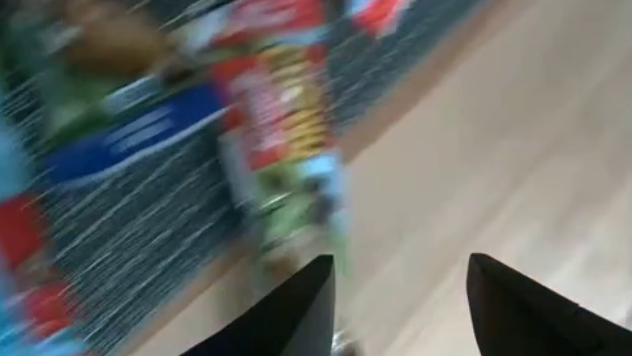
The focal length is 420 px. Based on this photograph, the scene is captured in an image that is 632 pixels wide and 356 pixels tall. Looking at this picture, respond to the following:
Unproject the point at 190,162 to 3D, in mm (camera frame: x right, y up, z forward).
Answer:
(-37, 5, 132)

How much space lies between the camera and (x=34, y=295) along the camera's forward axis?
119 millimetres

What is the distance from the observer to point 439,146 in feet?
0.571

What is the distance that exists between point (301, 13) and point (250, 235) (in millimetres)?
73

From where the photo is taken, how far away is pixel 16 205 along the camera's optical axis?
0.113 meters

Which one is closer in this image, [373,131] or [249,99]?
[249,99]

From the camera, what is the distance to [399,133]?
16.4 cm

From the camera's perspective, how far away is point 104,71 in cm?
11.0

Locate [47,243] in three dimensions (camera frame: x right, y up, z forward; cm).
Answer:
(-7.1, -1.8, 11.9)

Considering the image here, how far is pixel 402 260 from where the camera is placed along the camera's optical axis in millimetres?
173

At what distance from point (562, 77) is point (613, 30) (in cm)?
5.0

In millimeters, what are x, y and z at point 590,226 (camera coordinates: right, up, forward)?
(163, -28, 231)

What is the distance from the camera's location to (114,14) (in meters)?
0.114

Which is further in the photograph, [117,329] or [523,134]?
[523,134]

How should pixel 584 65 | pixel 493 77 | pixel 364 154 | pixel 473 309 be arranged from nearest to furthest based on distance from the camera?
pixel 473 309, pixel 364 154, pixel 493 77, pixel 584 65

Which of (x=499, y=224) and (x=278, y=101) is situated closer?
(x=278, y=101)

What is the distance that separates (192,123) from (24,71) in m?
0.040

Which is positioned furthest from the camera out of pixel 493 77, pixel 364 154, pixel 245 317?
pixel 493 77

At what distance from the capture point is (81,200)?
0.122 m

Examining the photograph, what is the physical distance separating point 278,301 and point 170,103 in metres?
0.061

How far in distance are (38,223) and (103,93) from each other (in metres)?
0.039

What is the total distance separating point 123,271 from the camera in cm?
12.8

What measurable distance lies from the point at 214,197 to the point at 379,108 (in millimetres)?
69
